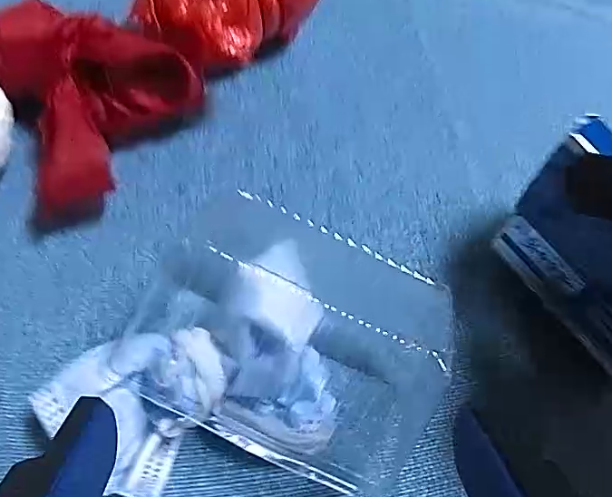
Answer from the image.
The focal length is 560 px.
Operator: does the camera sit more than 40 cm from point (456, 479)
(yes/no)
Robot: No.
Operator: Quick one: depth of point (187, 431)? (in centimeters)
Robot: 15.6 cm.
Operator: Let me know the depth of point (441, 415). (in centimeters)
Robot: 17.6 cm.
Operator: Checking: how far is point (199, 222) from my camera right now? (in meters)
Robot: 0.192 m.
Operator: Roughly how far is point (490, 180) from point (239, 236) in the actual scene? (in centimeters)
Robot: 11.5 cm.
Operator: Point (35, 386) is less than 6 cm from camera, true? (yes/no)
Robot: No.
